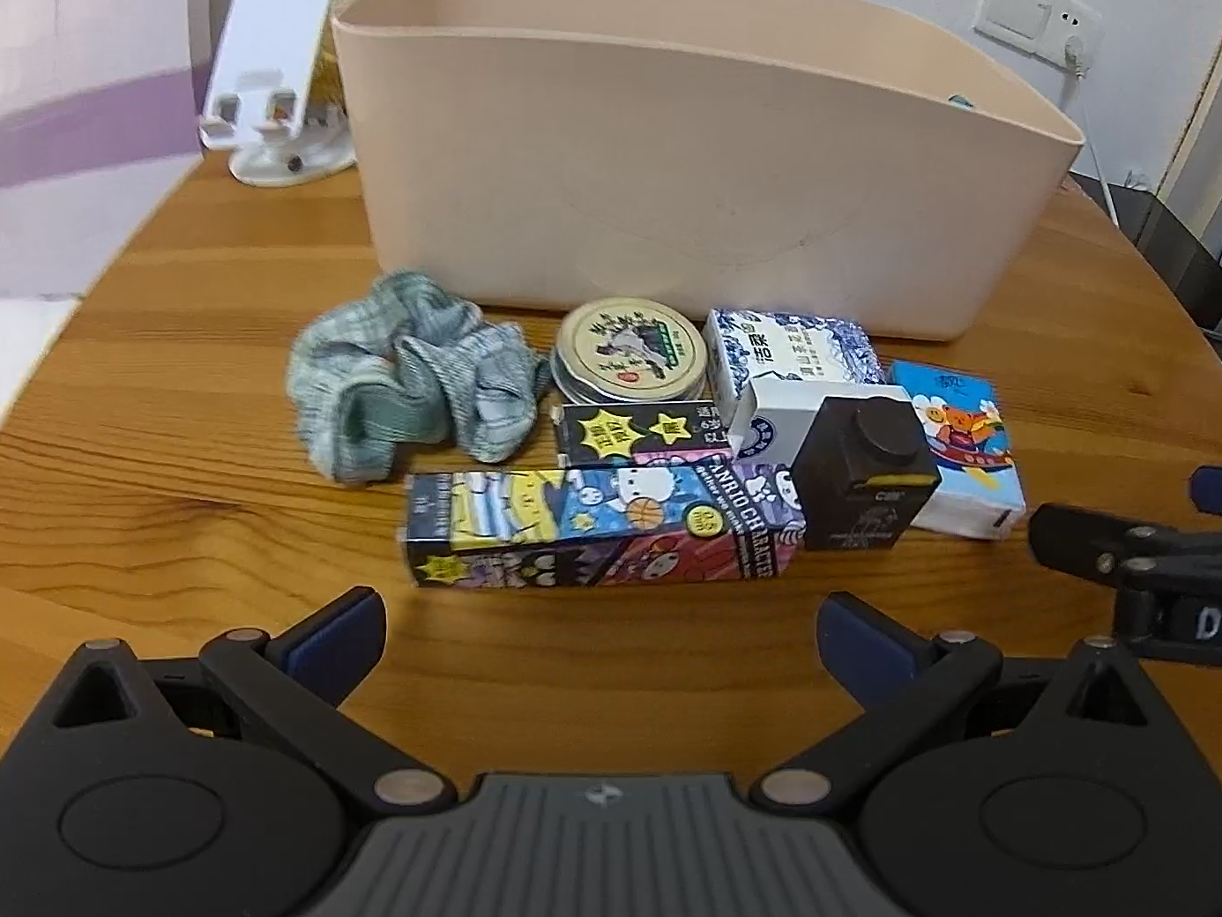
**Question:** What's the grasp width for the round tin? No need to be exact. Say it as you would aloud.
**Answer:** fifty-three millimetres

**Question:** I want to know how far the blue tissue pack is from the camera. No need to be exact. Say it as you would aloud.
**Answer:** two hundred seven millimetres

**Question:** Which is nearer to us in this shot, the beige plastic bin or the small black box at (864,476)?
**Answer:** the small black box

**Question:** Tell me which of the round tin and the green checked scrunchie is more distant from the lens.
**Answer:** the round tin

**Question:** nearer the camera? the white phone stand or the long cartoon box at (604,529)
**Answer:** the long cartoon box

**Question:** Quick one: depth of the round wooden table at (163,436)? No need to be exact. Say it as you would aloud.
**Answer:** two hundred four millimetres

